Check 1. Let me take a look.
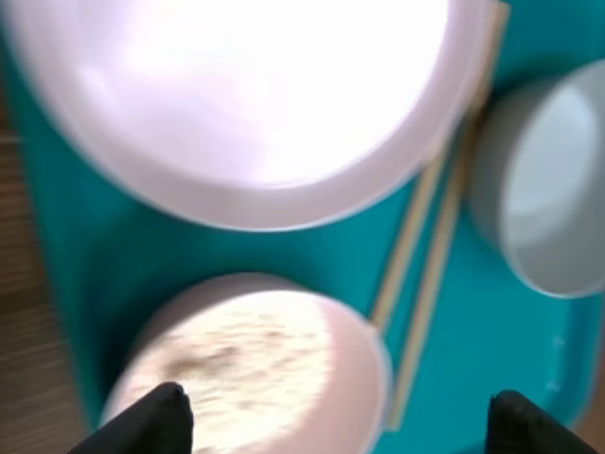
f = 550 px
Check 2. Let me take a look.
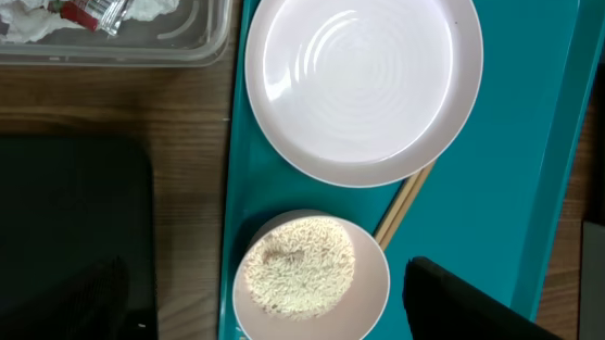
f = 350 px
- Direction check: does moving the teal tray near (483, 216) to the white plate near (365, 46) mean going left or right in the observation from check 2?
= left
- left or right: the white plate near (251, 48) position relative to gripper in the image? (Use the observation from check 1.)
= left
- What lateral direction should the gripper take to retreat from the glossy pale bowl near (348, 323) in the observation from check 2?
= left
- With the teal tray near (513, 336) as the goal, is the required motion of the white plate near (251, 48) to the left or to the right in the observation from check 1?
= right
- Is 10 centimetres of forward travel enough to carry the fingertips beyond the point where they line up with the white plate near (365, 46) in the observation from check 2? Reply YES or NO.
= NO
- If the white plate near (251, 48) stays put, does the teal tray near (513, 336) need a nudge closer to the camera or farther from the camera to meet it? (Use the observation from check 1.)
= closer
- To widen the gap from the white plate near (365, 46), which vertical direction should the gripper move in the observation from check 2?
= down
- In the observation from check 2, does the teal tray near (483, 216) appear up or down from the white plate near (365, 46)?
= down
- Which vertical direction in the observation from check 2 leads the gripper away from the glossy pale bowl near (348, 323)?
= up
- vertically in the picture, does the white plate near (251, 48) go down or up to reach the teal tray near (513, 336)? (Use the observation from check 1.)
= down
